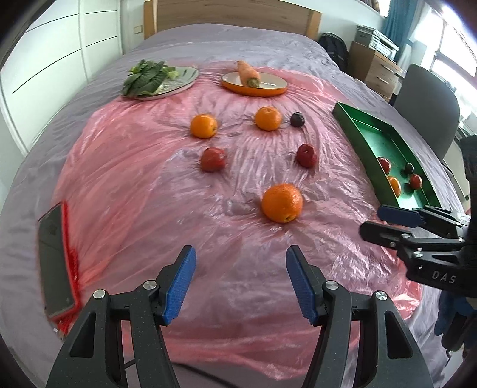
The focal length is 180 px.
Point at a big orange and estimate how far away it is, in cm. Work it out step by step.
Location: (282, 202)
Endpoints: (261, 203), (302, 203)
Apparent size = 302 - 261 = 41 px
Physical size ~ 4.5 cm
Depth = focal length * physical size / apparent size = 180 * 4.5 / 41 = 19.8 cm
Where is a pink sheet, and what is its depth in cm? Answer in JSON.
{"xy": [133, 185], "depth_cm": 19.1}
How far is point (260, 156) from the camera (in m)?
0.245
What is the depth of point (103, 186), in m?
0.184
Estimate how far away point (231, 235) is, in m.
0.176
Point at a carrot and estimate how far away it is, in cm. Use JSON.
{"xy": [249, 76], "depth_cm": 35.1}
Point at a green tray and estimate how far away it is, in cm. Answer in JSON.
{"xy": [373, 139], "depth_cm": 33.0}
